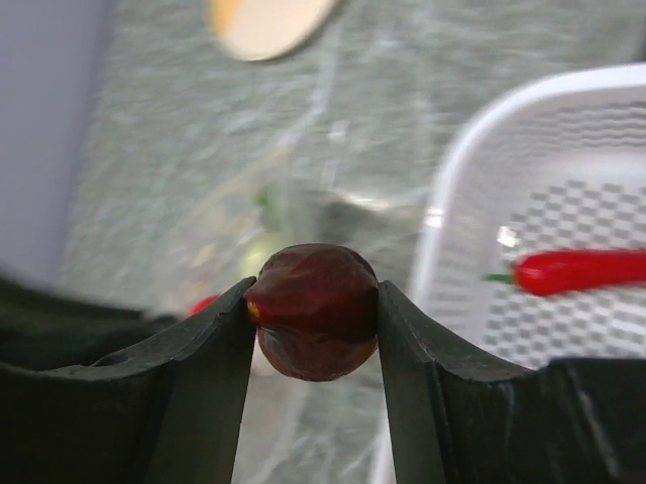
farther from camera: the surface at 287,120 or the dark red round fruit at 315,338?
the surface at 287,120
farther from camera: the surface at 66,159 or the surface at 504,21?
the surface at 66,159
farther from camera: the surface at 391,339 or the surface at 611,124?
the surface at 611,124
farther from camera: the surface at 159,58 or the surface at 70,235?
the surface at 70,235
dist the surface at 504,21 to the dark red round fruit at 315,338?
322 millimetres
